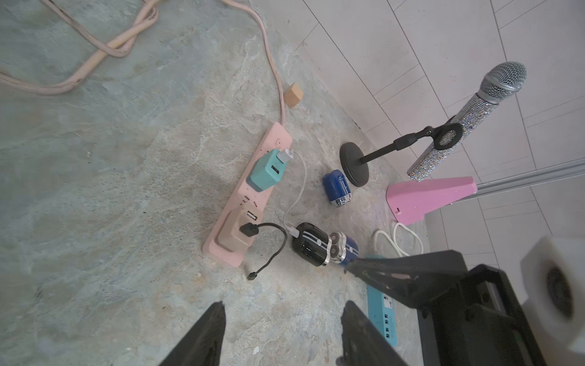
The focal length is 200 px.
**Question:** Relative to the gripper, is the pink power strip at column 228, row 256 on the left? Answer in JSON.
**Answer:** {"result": true}

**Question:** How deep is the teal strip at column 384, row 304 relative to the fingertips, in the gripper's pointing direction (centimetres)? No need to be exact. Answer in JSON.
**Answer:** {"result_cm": 20}

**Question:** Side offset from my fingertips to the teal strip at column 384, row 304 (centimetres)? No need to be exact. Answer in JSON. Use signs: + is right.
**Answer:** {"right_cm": 20}

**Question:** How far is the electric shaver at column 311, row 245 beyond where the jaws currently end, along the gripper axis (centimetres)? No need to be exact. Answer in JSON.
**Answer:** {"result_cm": 18}

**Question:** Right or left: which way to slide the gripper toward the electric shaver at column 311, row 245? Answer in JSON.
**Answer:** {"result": "right"}

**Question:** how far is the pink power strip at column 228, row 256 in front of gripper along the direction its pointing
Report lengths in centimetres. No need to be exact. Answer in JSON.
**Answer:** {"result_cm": 12}

